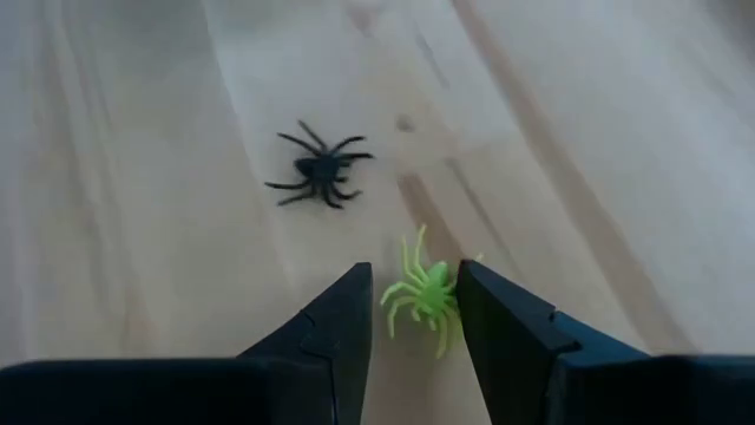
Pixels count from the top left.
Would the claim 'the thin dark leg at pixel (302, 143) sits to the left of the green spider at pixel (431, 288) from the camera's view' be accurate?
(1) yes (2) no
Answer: 1
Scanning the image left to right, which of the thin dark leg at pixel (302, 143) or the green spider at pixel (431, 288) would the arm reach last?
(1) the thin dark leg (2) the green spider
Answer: 2
